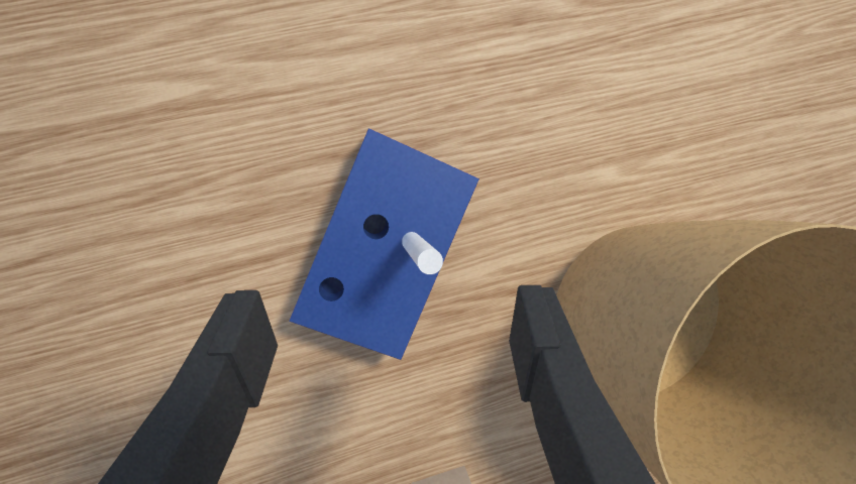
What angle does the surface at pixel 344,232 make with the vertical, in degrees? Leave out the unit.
90

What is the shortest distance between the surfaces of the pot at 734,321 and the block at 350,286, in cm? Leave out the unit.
8.2

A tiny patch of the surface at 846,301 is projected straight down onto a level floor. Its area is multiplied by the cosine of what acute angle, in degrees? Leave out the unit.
86

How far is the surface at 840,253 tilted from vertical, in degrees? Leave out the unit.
3

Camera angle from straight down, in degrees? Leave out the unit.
12

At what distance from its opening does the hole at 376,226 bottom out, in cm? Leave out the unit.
2.6

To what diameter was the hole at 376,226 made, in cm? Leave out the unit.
1.4

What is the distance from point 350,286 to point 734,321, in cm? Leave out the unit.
25.8

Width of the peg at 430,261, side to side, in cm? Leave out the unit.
1.0

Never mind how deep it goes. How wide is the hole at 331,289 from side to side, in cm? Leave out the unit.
1.3

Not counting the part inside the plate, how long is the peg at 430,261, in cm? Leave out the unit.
6.2

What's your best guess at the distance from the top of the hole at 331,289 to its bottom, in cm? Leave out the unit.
1.7

